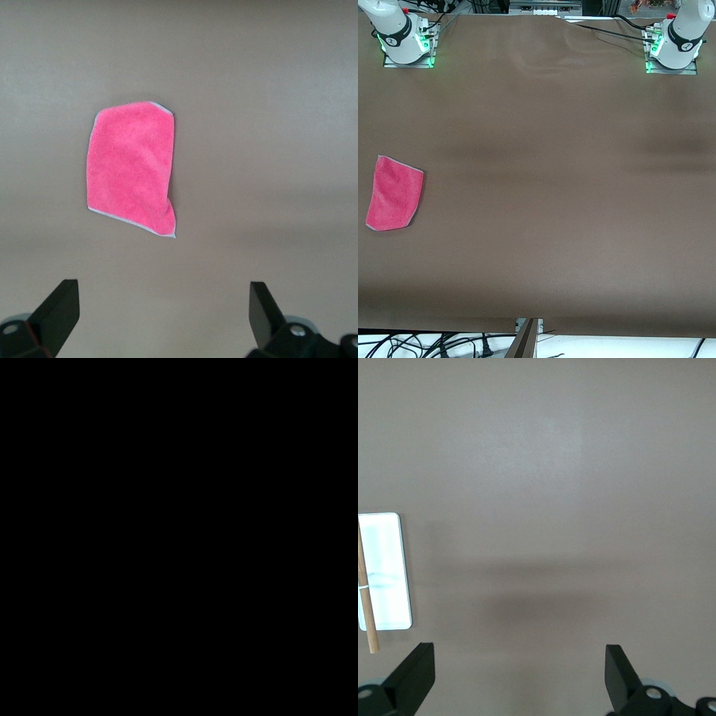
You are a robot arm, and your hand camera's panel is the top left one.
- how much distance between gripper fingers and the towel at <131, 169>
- 0.418 metres.
